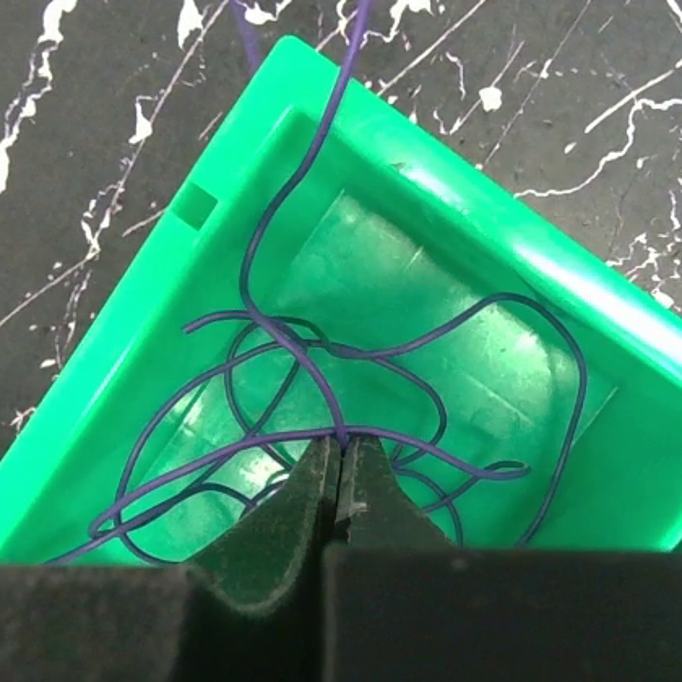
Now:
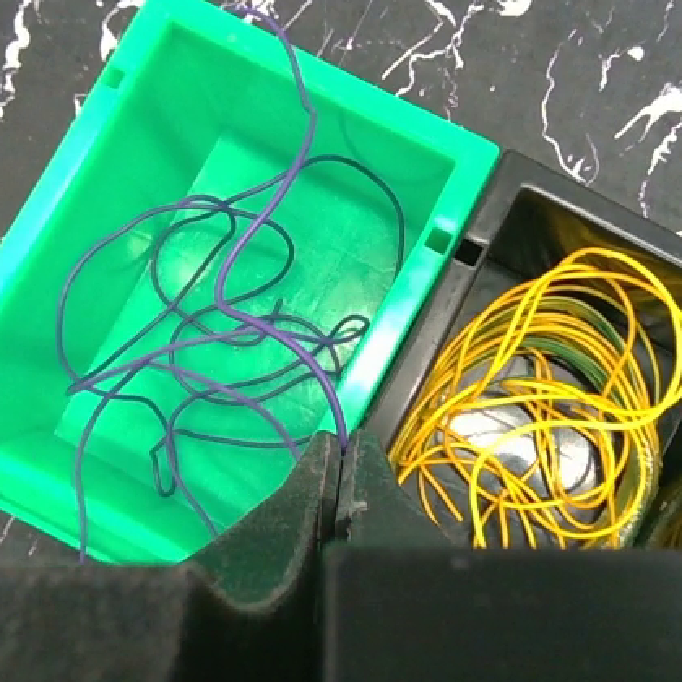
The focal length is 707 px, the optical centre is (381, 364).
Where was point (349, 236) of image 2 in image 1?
[505, 373]
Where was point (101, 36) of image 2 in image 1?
[180, 7]
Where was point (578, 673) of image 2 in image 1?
on the gripper
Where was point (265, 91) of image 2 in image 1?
[434, 226]
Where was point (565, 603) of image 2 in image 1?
on the gripper
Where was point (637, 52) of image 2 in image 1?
out of view
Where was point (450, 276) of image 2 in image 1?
out of view
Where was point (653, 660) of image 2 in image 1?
on the gripper
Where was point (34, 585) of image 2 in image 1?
on the gripper
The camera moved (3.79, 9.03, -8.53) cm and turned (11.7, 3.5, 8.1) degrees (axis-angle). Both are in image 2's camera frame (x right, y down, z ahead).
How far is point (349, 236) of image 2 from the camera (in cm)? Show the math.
Match in image 1: (505, 373)
Lens distortion: small
Without the rotation = (505, 373) rotated by (-11.7, -3.5, -8.1) degrees = (473, 504)
Disparity in y = 504 − 236 = 268 px
Pixels from centre = 504 − 364 = 140 px
Depth = (focal length × move down − pixels from centre × move ahead) / disparity = (707 × 9.03 − 140 × (-8.53)) / 268 = (6384.21 − (-1194.2)) / 268 = 7578.41 / 268 = 28.3 cm
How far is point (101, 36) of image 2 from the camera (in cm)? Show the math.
Match in image 1: (180, 7)
Lens distortion: small
Without the rotation = (180, 7) rotated by (-11.7, -3.5, -8.1) degrees = (113, 200)
Disparity in y = 200 − 36 = 164 px
Pixels from centre = 200 − 364 = -164 px
Depth = (focal length × move down − pixels from centre × move ahead) / disparity = (707 × 9.03 − (-164) × (-8.53)) / 164 = (6384.21 − 1398.92) / 164 = 4985.29 / 164 = 30.4 cm
